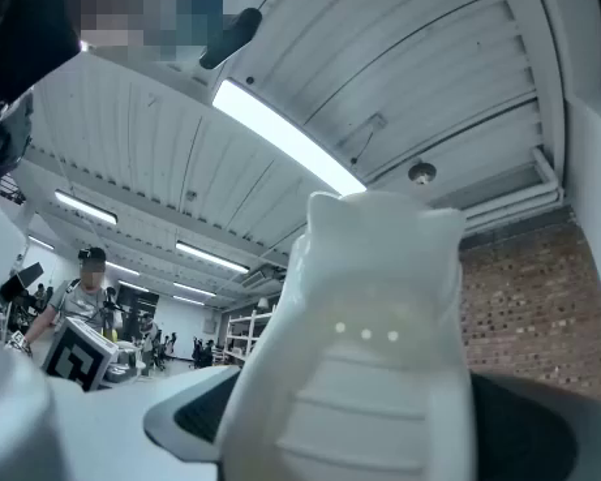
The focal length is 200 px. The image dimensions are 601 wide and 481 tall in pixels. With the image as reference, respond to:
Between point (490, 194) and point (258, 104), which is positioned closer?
point (258, 104)

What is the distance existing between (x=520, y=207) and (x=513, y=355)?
4.048 feet

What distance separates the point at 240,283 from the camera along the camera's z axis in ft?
14.319

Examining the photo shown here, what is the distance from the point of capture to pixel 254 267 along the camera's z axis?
12.818ft

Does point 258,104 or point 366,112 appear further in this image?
point 366,112

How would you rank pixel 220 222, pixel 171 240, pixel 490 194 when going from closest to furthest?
pixel 490 194, pixel 220 222, pixel 171 240

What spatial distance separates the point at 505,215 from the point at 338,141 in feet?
5.058

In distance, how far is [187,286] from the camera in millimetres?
4719

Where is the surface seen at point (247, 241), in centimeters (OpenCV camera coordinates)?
(-80.6, 1.1, 302.9)

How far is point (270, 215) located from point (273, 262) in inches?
37.34

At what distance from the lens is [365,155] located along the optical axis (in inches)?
60.35

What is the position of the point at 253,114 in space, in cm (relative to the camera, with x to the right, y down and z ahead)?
(-29.4, -73.0, 109.6)

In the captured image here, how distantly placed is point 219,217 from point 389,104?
2290 millimetres

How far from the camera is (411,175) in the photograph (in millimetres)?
1145

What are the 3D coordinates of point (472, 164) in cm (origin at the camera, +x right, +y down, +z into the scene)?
(141.2, -72.6, 125.5)

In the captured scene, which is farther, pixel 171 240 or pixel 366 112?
pixel 171 240

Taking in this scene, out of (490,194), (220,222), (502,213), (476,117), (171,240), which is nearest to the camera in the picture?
(476,117)

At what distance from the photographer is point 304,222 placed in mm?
2470

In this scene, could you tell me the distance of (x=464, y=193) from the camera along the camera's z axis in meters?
1.517

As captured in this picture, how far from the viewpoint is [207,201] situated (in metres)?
2.401

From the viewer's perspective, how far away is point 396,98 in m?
1.085

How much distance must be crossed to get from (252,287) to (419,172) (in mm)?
3892

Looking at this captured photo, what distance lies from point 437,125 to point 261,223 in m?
2.192
